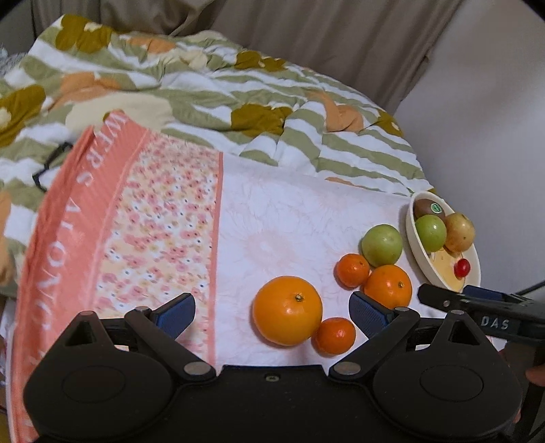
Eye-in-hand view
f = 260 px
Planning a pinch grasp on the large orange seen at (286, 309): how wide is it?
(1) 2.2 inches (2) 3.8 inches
1
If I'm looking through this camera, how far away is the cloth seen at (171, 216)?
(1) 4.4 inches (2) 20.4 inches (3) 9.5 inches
3
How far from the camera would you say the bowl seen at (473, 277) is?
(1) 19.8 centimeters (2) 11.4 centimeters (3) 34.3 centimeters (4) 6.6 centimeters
3
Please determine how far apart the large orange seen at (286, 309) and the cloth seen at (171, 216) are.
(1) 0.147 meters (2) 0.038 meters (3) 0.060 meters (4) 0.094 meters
1
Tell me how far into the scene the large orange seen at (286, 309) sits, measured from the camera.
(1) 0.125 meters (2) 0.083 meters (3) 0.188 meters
3
